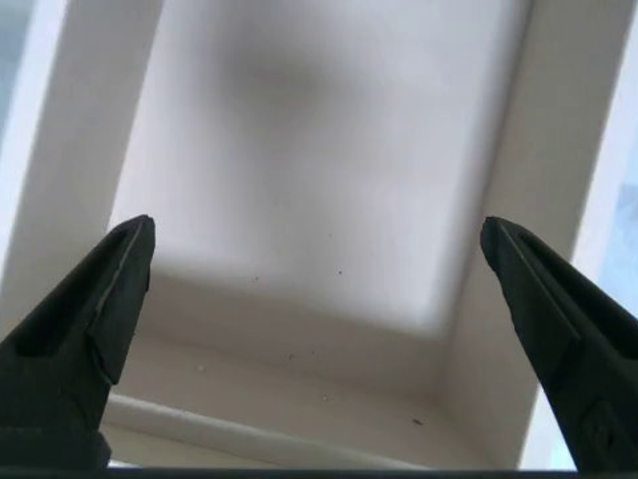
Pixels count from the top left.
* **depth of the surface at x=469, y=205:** 364 millimeters
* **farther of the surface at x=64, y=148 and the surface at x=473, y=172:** the surface at x=473, y=172
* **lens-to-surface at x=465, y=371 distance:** 330 millimeters
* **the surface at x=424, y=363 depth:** 378 millimeters
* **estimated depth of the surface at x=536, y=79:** 329 millimeters
